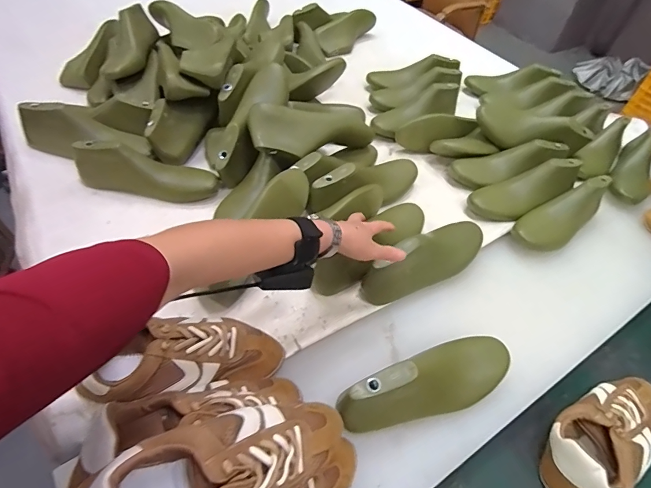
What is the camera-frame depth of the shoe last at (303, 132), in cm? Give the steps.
Opposite edges: (247, 125), (374, 135)
Physical size across the view: about 23.8 cm
Size in the image = sqrt((374 - 247)^2 + (135 - 125)^2) = 127 px
Focal length: about 390 px
Depth = focal length * physical size / size in the image = 390 * 23.8 / 127 = 73.1 cm
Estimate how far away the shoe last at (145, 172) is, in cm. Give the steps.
Opposite edges: (74, 160), (219, 186)
Physical size across the view: about 26.7 cm
Size in the image = sqrt((219 - 74)^2 + (186 - 160)^2) = 147 px
Depth = focal length * physical size / size in the image = 390 * 26.7 / 147 = 70.8 cm
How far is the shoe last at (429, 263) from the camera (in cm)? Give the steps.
Opposite edges: (361, 286), (482, 234)
Physical size across the view: about 21.5 cm
Size in the image = sqrt((482 - 361)^2 + (286 - 234)^2) = 132 px
Depth = focal length * physical size / size in the image = 390 * 21.5 / 132 = 63.5 cm
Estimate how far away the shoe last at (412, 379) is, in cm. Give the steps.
Opposite edges: (339, 414), (510, 357)
Physical size across the view: about 22.7 cm
Size in the image = sqrt((510 - 339)^2 + (414 - 357)^2) = 180 px
Depth = focal length * physical size / size in the image = 390 * 22.7 / 180 = 49.2 cm
